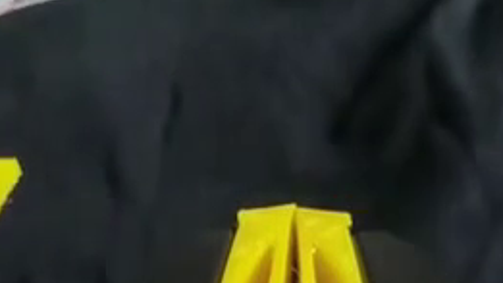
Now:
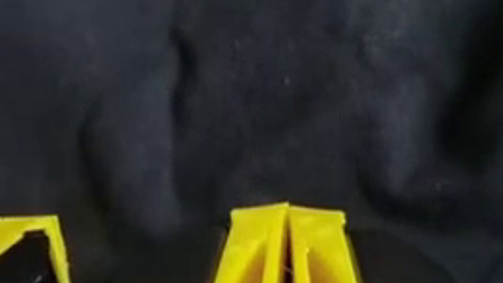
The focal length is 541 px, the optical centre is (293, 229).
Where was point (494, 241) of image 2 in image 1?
[356, 196]
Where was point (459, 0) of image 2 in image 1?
[366, 41]
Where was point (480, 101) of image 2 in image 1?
[364, 106]
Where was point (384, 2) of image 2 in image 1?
[312, 51]
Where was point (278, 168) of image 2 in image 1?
[223, 160]
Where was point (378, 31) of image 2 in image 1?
[304, 71]
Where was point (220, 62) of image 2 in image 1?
[200, 102]
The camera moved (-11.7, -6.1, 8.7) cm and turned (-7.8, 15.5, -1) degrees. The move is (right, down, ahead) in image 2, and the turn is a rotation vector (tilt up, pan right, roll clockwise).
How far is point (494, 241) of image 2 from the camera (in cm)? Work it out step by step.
Same point in image 1: (356, 196)
Lens distortion: too large to triangulate
Estimated depth ≈ 19.1 cm
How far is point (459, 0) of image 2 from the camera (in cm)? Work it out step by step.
Same point in image 1: (366, 41)
Lens distortion: too large to triangulate
Estimated depth ≈ 23.2 cm
